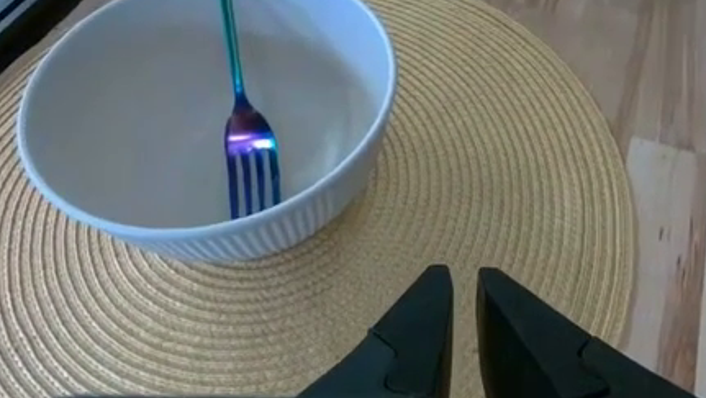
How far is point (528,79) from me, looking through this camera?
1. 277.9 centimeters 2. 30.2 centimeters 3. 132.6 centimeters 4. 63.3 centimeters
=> 2.
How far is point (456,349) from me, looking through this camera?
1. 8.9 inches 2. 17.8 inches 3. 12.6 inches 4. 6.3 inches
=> 1.
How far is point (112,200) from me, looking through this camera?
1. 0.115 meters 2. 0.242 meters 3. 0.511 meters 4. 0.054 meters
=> 2.
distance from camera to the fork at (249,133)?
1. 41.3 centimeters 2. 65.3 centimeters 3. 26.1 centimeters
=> 3.
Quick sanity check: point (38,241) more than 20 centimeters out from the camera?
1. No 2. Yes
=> 2.
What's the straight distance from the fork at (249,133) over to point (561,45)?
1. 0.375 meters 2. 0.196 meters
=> 2.
